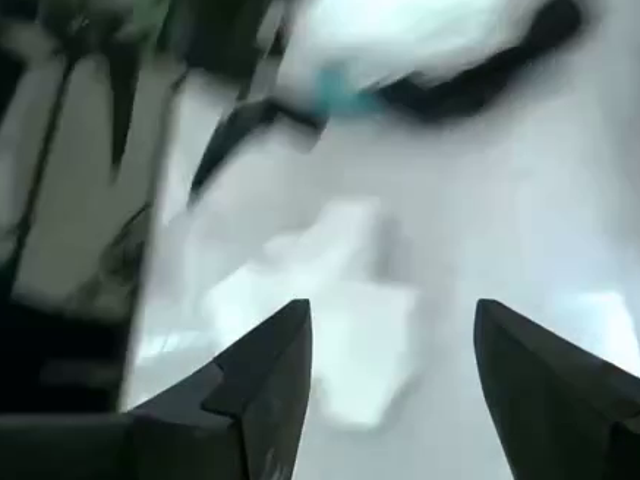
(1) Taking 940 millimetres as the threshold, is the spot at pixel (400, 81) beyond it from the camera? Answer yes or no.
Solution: No.
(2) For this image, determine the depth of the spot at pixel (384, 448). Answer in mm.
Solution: 441 millimetres.
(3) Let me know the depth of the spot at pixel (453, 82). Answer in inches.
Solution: 19.4 inches.
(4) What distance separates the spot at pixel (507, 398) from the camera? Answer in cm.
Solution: 8.5 centimetres.
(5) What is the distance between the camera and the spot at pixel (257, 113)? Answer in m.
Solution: 0.338 metres.
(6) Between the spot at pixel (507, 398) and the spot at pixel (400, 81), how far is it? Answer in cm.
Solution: 46.7 centimetres.
